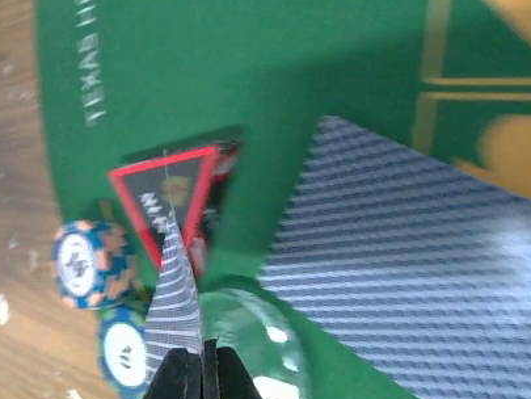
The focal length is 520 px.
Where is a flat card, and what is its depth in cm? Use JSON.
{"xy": [433, 301], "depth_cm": 13.8}
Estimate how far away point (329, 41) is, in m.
0.160
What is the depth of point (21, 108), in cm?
29.4
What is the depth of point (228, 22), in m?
0.187
